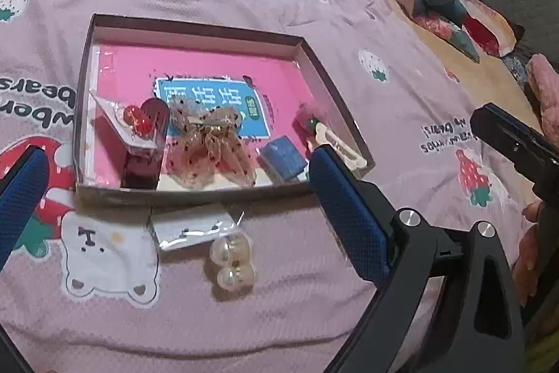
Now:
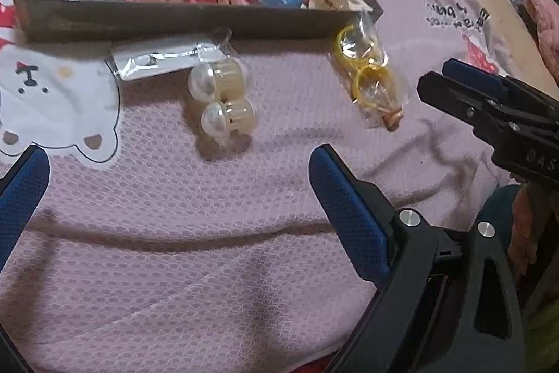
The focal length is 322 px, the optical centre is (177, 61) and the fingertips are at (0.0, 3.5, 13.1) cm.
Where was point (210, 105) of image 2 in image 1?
[224, 268]
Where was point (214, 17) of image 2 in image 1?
[232, 196]
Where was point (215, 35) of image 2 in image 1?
[231, 210]
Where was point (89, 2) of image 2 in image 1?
[135, 192]
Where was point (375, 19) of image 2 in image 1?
[368, 172]
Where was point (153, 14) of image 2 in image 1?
[183, 196]
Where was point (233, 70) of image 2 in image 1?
[243, 245]
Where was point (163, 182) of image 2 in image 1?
[188, 317]
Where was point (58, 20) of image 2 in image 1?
[110, 198]
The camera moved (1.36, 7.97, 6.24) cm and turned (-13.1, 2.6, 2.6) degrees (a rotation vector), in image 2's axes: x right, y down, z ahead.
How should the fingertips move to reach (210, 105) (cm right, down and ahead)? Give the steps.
Same point in image 1: (224, 268)
Lens distortion: too large to triangulate
Depth by eye ≈ 16.8 cm
Right of the camera = (x − centre x) × depth ÷ focal length = (210 − 177) × 16.8 ÷ 322 = 1.7 cm
Down from the camera = (y − centre y) × depth ÷ focal length = (105 − 61) × 16.8 ÷ 322 = 2.3 cm
From the fingertips = (right, down, depth) − fingertips = (1.7, 2.3, 16.8) − (0.0, 3.5, 13.1) = (1.7, -1.2, 3.7) cm
Between the fingers? no
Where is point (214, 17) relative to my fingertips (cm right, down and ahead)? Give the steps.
Same point in image 1: (232, 196)
Lens distortion: too large to triangulate
Depth by eye ≈ 20.7 cm
Right of the camera = (x − centre x) × depth ÷ focal length = (214 − 177) × 20.7 ÷ 322 = 2.4 cm
Down from the camera = (y − centre y) × depth ÷ focal length = (17 − 61) × 20.7 ÷ 322 = -2.8 cm
From the fingertips = (right, down, depth) − fingertips = (2.4, -2.8, 20.7) − (0.0, 3.5, 13.1) = (2.4, -6.3, 7.6) cm
Between the fingers? no
